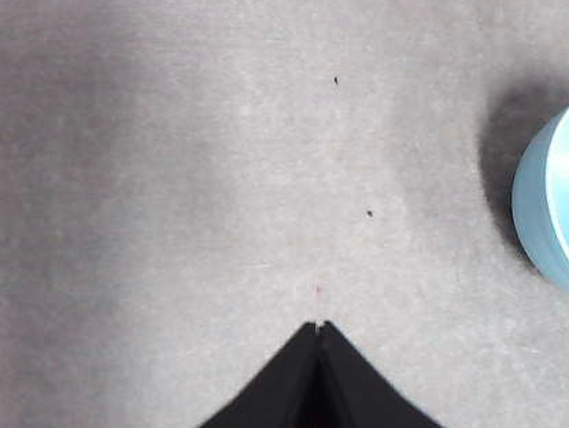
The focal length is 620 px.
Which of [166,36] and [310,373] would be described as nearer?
[310,373]

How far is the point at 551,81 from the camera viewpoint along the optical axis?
1.222 feet

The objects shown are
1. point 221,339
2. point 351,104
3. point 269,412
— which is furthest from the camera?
point 351,104

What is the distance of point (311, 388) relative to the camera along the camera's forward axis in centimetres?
10.7

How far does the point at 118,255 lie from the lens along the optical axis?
0.888 feet

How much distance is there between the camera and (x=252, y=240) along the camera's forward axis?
29.2cm

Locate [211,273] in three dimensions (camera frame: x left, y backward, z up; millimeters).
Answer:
(33, -283, -27)

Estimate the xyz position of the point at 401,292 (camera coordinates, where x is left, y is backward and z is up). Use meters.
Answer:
(-0.059, -0.314, -0.040)

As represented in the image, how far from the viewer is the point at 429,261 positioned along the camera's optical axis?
32.3 centimetres

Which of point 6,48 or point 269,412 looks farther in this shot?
point 6,48

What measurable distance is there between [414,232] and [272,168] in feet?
0.274

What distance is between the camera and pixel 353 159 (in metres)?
0.317

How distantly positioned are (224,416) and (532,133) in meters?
0.320

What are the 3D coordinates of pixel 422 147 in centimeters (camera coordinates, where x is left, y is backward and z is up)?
(-7.5, -33.3, 3.6)

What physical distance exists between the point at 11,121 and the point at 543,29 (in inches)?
11.92

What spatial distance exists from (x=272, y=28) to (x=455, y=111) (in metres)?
0.112

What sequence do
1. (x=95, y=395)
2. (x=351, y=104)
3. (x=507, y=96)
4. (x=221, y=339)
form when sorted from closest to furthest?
(x=95, y=395) → (x=221, y=339) → (x=351, y=104) → (x=507, y=96)

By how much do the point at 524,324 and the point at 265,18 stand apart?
0.701ft

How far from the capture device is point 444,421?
30.9 cm

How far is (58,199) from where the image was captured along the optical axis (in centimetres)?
26.7

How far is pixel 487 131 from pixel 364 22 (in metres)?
0.093

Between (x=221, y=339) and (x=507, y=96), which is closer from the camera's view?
(x=221, y=339)

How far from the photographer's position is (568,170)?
363 mm
